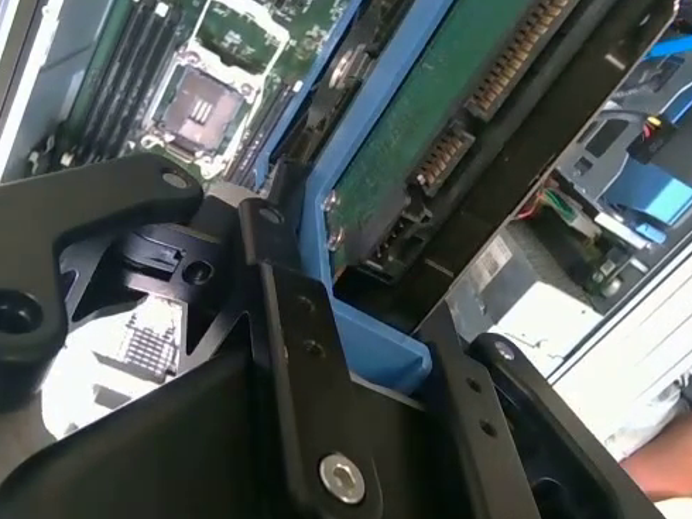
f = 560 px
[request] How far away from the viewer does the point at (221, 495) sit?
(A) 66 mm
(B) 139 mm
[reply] (A)
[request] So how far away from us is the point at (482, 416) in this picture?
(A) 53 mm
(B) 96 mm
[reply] (B)
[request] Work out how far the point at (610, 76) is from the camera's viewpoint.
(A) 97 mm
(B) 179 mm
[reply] (A)
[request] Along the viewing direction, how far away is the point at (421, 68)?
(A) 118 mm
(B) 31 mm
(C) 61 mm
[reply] (A)
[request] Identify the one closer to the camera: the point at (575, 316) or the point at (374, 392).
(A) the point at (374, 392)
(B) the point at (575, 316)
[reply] (A)
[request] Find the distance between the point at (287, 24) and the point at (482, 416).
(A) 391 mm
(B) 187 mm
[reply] (A)
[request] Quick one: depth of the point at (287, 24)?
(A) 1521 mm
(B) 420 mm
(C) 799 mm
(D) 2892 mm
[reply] (B)
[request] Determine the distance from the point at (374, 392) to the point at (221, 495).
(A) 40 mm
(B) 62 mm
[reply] (A)
